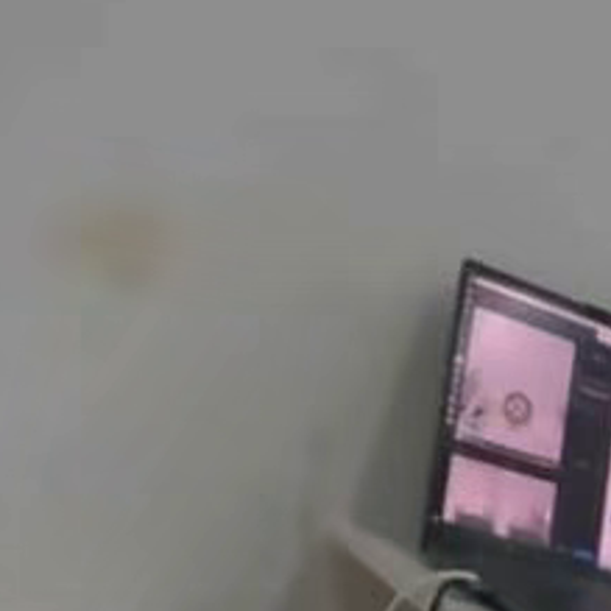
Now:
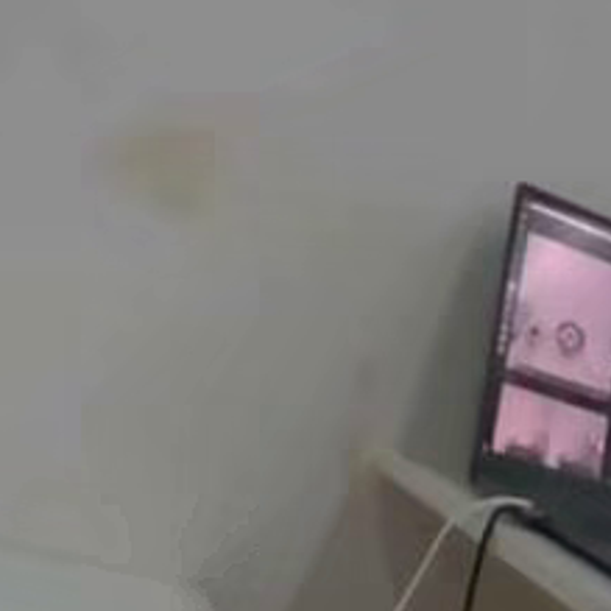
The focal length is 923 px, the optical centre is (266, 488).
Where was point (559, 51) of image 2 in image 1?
[500, 133]
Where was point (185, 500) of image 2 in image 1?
[140, 571]
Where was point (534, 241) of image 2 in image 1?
[480, 315]
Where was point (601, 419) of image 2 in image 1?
[548, 487]
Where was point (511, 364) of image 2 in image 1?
[460, 434]
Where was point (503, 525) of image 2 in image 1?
[450, 599]
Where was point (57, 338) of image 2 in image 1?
[10, 414]
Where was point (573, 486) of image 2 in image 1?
[521, 556]
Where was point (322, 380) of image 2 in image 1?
[275, 451]
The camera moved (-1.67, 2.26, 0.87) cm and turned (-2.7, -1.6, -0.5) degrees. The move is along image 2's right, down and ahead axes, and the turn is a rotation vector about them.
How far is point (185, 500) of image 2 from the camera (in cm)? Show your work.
Same point in image 1: (140, 571)
Lens distortion: small
With the camera's turn undone = (140, 571) rotated by (2.7, 1.6, 0.5) degrees = (166, 526)
Disparity in y = 526 - 500 = 26 px
Pixels from centre = 526 - 488 = 38 px
Depth = (focal length × move down - pixels from centre × move ahead) / disparity = (923 × 2.26 - 38 × 0.87) / 26 = (2085.98 - 33.06) / 26 = 2052.92 / 26 = 79.0 cm
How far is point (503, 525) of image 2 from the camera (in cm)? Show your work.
Same point in image 1: (450, 599)
Lens distortion: small
With the camera's turn undone = (450, 599) rotated by (2.7, 1.6, 0.5) degrees = (475, 557)
Disparity in y = 557 - 525 = 32 px
Pixels from centre = 557 - 488 = 69 px
Depth = (focal length × move down - pixels from centre × move ahead) / disparity = (923 × 2.26 - 69 × 0.87) / 32 = (2085.98 - 60.03) / 32 = 2025.95 / 32 = 63.3 cm
